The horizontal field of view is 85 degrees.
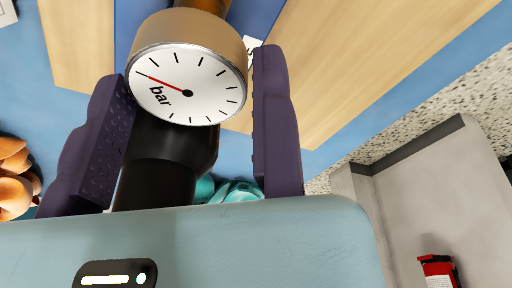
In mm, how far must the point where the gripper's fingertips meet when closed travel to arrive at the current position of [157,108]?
46

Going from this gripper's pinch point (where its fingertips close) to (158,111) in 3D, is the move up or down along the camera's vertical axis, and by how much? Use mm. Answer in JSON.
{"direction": "down", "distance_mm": 19}

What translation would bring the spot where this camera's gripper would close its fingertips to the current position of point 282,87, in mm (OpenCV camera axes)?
(9, 14, -18)

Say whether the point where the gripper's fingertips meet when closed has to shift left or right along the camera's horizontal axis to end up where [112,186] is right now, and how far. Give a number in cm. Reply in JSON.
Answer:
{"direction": "left", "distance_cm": 5.3}

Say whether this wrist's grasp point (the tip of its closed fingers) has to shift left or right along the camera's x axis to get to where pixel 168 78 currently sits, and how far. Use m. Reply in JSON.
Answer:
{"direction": "left", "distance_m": 0.033}

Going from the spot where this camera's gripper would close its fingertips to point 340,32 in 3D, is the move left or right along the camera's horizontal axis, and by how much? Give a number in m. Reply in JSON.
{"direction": "right", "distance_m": 0.062}

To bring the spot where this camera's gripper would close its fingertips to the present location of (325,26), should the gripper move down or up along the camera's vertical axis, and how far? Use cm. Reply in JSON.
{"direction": "up", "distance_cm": 5.1}

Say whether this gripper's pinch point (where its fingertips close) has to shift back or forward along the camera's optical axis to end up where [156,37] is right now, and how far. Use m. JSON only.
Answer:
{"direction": "back", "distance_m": 0.020}

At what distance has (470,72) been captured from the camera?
4.545 feet

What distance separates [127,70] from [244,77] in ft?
0.140

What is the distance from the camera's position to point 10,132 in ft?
1.104

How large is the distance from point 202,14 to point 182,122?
1.89 inches

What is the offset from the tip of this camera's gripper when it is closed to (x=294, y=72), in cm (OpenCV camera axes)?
(3.3, -2.8, 12.4)

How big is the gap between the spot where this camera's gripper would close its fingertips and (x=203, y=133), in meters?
0.076

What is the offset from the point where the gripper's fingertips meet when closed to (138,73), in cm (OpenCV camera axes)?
(-4.3, 0.7, -1.1)

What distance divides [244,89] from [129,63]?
0.042 meters

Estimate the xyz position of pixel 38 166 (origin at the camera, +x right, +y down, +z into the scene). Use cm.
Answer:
(-32.0, 3.3, 41.2)

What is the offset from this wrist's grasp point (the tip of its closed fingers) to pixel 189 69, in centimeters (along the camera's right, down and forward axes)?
(-2.4, 0.6, -1.3)

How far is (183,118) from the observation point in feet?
0.414

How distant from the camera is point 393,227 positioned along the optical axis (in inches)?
75.04
